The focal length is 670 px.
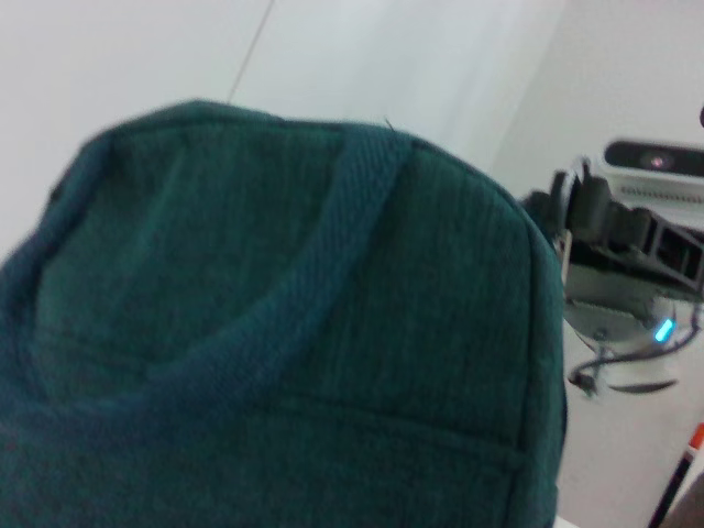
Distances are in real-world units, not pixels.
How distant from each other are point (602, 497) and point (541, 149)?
0.849 metres

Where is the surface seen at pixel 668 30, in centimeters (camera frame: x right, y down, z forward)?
(76.1, -56.0, 159.3)

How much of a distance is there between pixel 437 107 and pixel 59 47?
0.794 m

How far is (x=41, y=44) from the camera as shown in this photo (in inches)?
17.39

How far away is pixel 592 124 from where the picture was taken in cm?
163.5

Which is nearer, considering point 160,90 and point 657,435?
point 160,90

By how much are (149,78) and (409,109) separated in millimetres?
579

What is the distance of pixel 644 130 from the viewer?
1603 millimetres

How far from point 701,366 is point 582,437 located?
12.29 inches

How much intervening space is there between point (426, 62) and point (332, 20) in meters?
0.319

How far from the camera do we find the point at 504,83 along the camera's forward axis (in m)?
1.464

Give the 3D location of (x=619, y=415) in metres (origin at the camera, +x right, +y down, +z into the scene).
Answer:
(0.646, 0.348, 1.592)

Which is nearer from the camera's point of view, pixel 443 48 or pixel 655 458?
pixel 443 48

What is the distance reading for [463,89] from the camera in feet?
4.076

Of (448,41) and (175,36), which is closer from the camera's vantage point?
(175,36)

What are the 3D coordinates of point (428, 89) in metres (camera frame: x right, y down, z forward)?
(0.134, -0.287, 1.082)

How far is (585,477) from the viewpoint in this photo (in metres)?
1.608

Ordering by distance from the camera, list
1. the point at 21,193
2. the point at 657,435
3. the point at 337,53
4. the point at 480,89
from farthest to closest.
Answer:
the point at 657,435
the point at 480,89
the point at 337,53
the point at 21,193

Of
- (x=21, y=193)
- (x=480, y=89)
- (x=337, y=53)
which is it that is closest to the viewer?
(x=21, y=193)

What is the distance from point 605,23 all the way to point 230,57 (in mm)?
1312

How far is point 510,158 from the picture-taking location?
168.4 centimetres

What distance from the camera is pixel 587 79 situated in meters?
1.639

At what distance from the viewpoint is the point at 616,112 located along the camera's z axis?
162.0 cm
